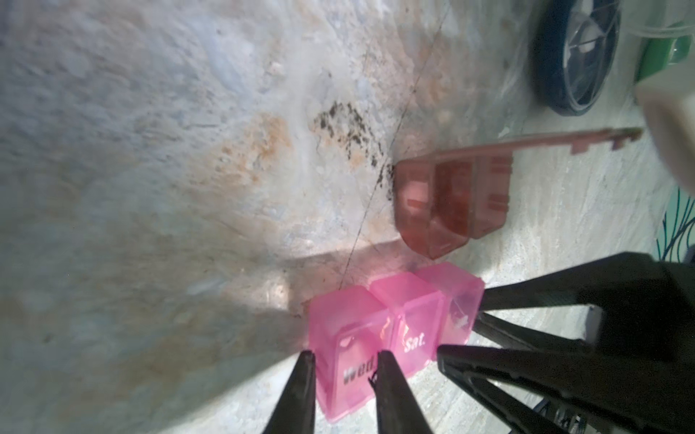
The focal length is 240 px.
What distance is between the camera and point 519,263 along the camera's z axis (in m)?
0.19

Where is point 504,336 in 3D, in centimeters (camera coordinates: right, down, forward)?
(9.2, 6.3, 13.9)

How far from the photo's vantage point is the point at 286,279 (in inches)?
3.74

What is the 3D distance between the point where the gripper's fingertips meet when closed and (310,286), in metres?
0.03

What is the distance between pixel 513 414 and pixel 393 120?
0.13 metres

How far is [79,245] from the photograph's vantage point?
2.53 inches

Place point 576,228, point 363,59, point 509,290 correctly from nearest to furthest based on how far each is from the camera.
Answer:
point 363,59, point 509,290, point 576,228

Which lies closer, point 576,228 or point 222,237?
point 222,237

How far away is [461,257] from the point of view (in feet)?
0.49

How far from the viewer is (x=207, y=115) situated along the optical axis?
71 millimetres

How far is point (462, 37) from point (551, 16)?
0.203 feet

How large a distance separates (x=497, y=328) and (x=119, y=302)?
0.17 m

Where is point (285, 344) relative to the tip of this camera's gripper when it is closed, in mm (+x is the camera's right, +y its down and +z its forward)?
(-24, -2, 6)

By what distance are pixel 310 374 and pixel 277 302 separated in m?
0.03

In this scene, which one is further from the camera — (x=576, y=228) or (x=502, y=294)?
(x=576, y=228)

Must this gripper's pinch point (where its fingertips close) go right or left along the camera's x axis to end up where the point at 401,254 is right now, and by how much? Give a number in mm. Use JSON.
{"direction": "right", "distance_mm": 29}

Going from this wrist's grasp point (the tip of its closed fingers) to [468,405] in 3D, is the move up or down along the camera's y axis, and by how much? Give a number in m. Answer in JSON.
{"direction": "down", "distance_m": 0.091}

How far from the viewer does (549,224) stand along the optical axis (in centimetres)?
19.8

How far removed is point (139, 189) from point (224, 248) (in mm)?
28

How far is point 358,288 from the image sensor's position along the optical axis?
0.11m

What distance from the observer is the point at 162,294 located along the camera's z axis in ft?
0.25

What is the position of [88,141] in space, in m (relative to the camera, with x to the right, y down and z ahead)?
(-0.064, -0.018, 0.061)

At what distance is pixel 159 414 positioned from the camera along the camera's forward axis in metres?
0.08

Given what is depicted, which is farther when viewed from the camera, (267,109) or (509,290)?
(509,290)

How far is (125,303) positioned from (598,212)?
37.1cm

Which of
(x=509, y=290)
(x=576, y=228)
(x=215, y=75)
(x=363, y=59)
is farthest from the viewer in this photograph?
(x=576, y=228)

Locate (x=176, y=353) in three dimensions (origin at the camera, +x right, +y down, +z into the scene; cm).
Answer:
(-5.6, 4.2, 8.2)
